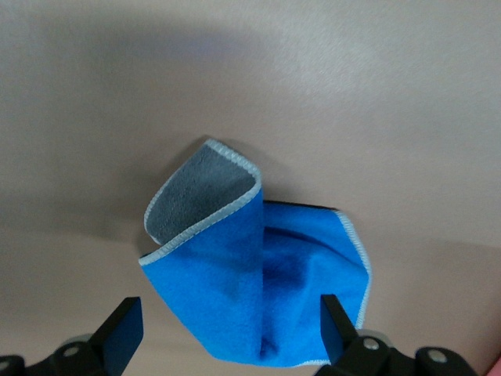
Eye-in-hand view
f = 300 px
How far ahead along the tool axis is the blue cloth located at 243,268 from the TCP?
About 0.013 meters, forward only.
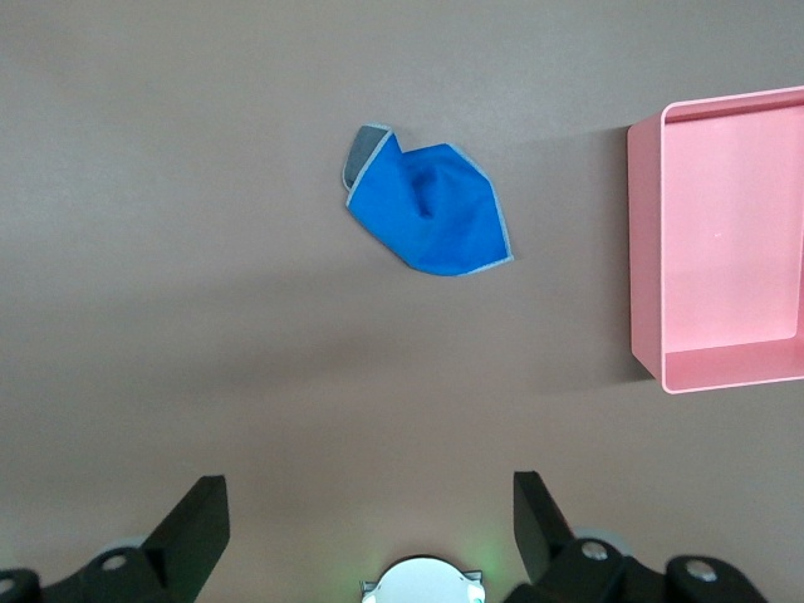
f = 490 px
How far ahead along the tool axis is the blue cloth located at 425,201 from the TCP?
About 0.421 meters, forward only.
